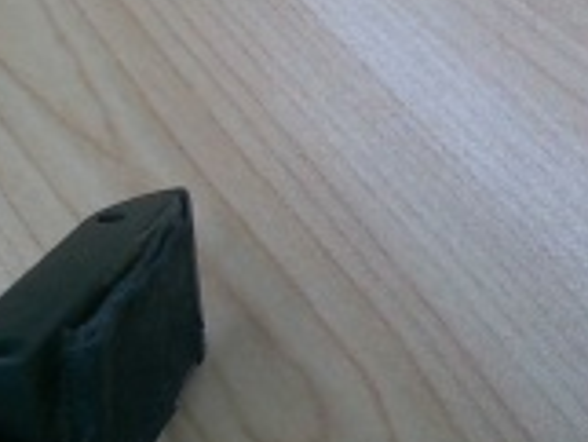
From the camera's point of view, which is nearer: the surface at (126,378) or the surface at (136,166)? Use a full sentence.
The nearer to the camera, of the surface at (126,378) and the surface at (136,166), is the surface at (126,378).
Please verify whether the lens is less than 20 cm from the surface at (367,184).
yes
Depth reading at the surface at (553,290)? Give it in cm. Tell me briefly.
The depth of the surface at (553,290) is 10.2 cm.
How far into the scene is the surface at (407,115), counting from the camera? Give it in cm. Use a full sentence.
From the lens, the surface at (407,115) is about 11.7 cm away.
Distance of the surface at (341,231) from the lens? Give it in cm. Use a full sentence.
From the look of it, the surface at (341,231) is 11.0 cm from the camera.
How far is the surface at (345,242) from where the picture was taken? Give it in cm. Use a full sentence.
The distance from the camera to the surface at (345,242) comes out to 10.9 cm.
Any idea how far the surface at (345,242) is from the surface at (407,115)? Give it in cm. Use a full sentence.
The 3D distance between the surface at (345,242) and the surface at (407,115) comes to 2.2 cm.
